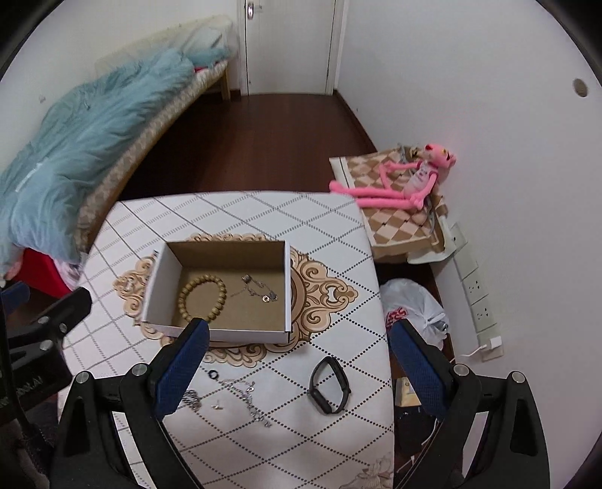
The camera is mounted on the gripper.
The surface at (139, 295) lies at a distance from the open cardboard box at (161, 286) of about 8.9 centimeters.
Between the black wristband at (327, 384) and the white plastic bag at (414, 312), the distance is 44.8 centimeters.
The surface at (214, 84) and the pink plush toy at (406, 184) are 208.5 centimeters apart.
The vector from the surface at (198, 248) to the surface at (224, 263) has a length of 4.7 centimeters.
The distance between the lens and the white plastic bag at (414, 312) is 59.9 centimeters.
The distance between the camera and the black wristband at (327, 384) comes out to 26.2 centimeters.
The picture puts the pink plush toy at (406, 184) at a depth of 73.0 centimeters.
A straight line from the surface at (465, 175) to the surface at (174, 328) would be 79.6 centimeters long.
